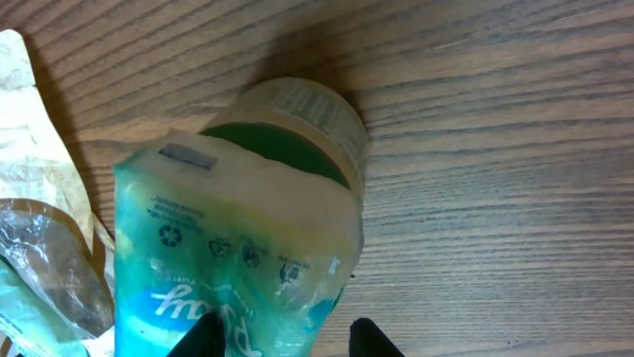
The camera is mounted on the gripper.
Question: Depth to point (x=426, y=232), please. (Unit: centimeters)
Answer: 19.5 cm.

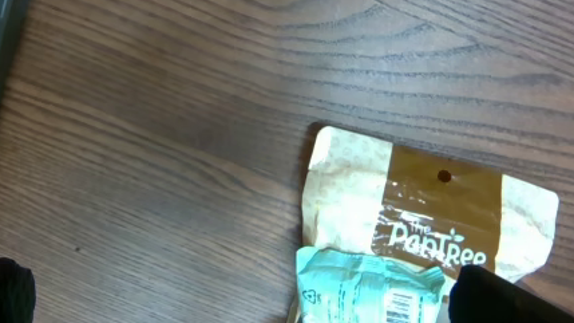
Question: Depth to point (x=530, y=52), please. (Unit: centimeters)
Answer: 26.9 cm.

